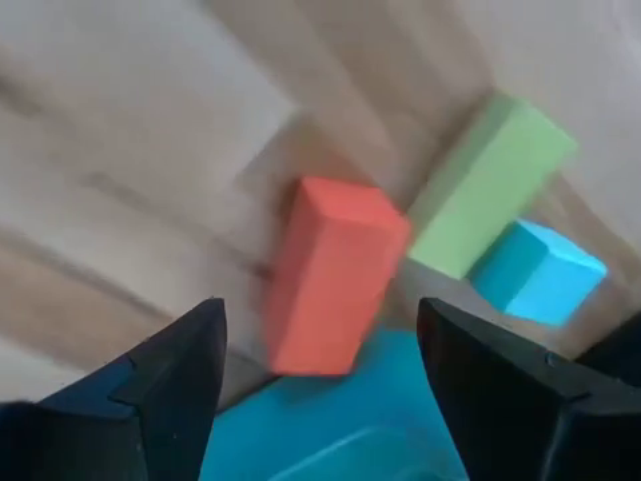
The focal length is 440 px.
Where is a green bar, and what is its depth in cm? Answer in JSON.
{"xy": [492, 183], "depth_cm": 14.7}
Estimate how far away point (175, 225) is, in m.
0.15
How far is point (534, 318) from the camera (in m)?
0.16
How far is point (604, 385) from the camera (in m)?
0.06
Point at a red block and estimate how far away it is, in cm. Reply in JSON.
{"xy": [333, 273], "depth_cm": 13.3}
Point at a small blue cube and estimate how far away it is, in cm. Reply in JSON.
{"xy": [536, 271], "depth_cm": 15.2}
